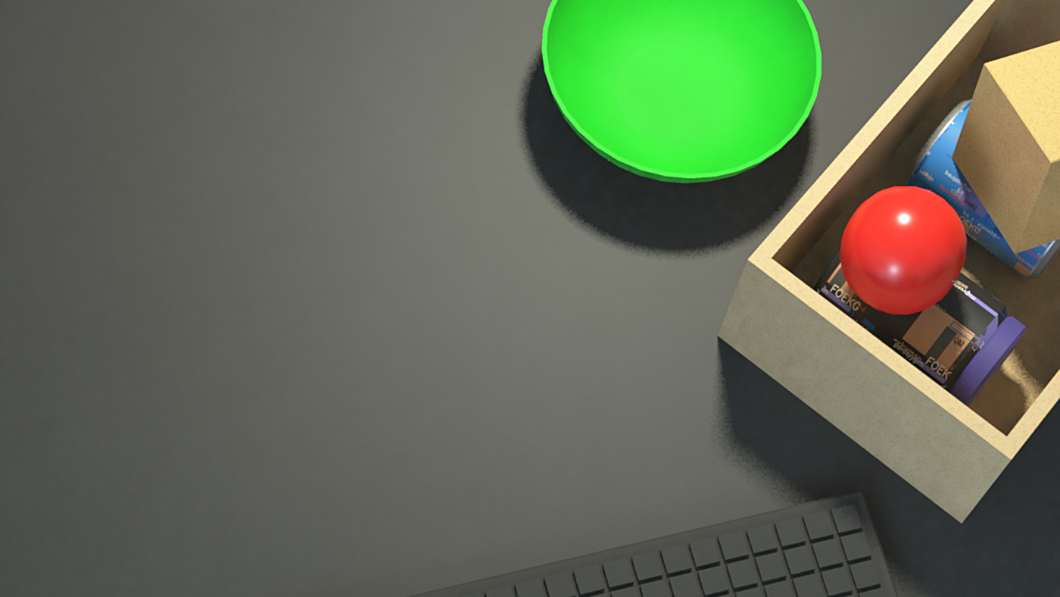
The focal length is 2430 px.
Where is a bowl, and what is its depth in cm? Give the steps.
Location: (683, 80)
Endpoints: (551, 91), (817, 91)
Size in the image = 817 - 551 = 266 px
Real size ≈ 17.8 cm
Distance = focal length * real size / size in the image = 2430 * 17.8 / 266 = 162.6 cm
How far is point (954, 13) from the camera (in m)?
1.724
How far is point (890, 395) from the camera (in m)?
1.502
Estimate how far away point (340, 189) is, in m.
1.626
